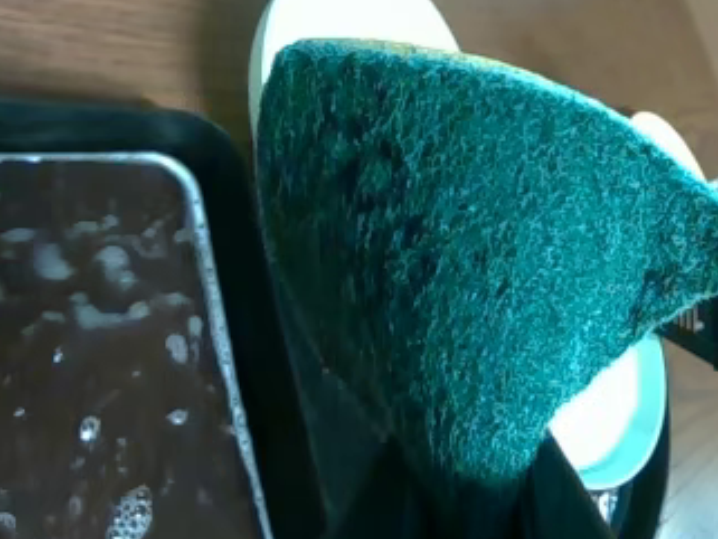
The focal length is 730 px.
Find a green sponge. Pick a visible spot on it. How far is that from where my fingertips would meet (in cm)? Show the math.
Where the fingertips would meet: at (460, 460), depth ≈ 9.5 cm
Green sponge: at (495, 235), depth ≈ 8.3 cm
Forward = object depth − fingertip depth = 8.3 − 9.5 = -1.2 cm
Right of the fingertips ≈ 0.4 cm
Down from the fingertips ≈ -3.0 cm
Distance = √(forward² + right² + down²) = √((-1.2)² + 0.4² + (-3.0)²) = 3.3 cm
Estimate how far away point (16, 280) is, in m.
0.26
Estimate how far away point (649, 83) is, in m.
0.81
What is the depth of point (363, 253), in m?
0.08
